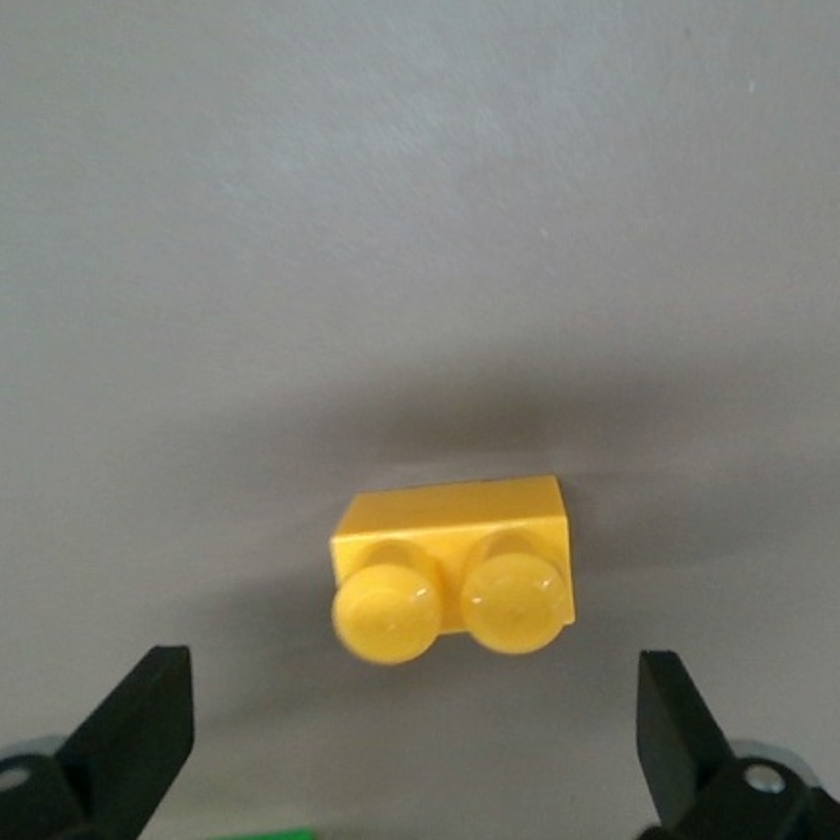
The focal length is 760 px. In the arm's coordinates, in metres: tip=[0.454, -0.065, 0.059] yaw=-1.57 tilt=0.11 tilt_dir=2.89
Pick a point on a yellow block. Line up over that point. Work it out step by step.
Yellow block: at (453, 558)
Spot straight below the gripper: (426, 616)
Gap right in the image: about 0.006 m
Gap up in the image: about 0.009 m
Image right, in the arm's axes = (cos(yaw), sin(yaw)) = (cos(-1.57), sin(-1.57)) = (0.001, -1.000)
Image up, in the arm's axes = (-sin(yaw), cos(yaw)) = (1.000, 0.001)
Move = gap right * image right + gap up * image up = 0.006 * (0.001, -1.000) + 0.009 * (1.000, 0.001) = (0.009, -0.006) m
New position = tip + move = (0.454, -0.065) + (0.009, -0.006) = (0.463, -0.071) m
Distance to move = sqrt(0.009^2 + (-0.006)^2) = 0.011 m
Lined up already (within 0.02 m)? 0.011 < 0.02, so yes
